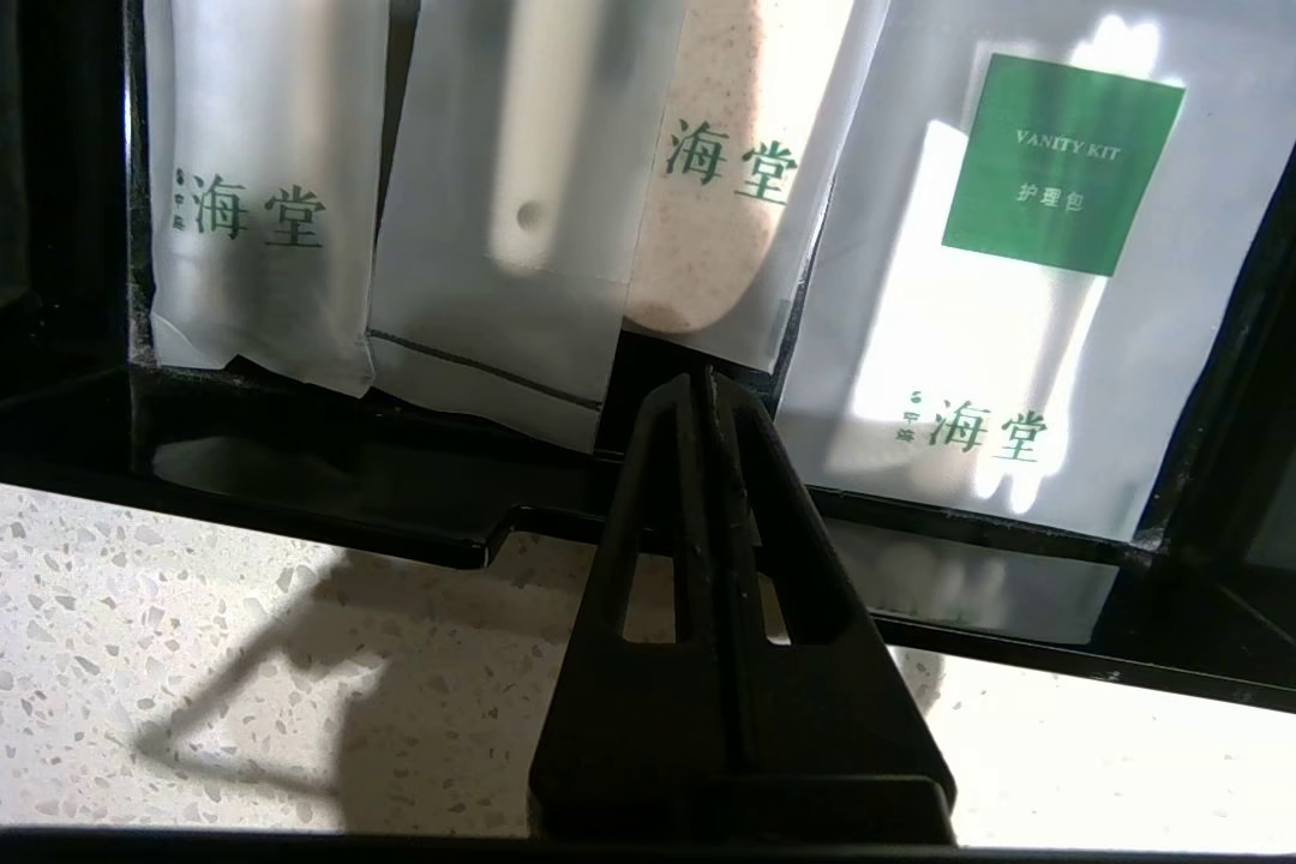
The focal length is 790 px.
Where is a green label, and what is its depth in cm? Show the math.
Pixel: (1073, 124)
Edges: (969, 143), (1145, 187)
Span in pixels = sqrt((1145 - 969)^2 + (187 - 143)^2) = 181 px
Real span: about 2.8 cm
Distance from the camera = focal length * real span / span in pixels = 790 * 2.8 / 181 = 12.2 cm
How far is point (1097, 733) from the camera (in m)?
0.18
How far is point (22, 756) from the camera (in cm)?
18.4
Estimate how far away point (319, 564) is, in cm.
16.6
